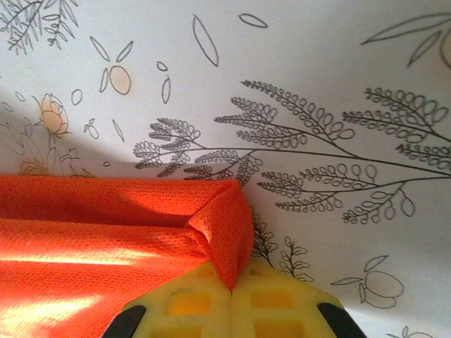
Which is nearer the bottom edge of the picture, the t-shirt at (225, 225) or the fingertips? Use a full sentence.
The fingertips are closer to the bottom edge than the t-shirt at (225, 225).
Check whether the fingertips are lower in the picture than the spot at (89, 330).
No.
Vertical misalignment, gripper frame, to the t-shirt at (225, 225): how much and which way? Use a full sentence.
Relative to where the jaws point in the wrist view, the t-shirt at (225, 225) is 2.4 cm up.
